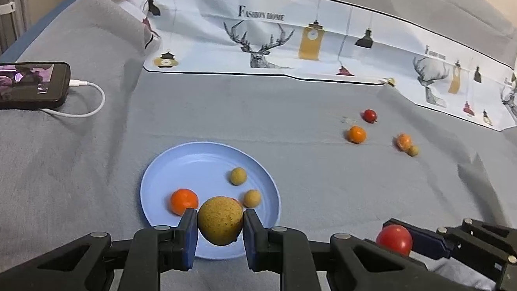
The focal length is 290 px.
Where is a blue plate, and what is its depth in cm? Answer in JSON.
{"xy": [200, 167], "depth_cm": 45.2}
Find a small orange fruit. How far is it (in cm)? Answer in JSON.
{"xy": [357, 135], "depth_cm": 56.4}
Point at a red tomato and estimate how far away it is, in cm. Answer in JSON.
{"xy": [394, 237], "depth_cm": 16.8}
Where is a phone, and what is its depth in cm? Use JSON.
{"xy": [26, 85], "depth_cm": 27.4}
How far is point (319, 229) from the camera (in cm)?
41.8
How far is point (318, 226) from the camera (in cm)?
42.2
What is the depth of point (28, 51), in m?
0.320
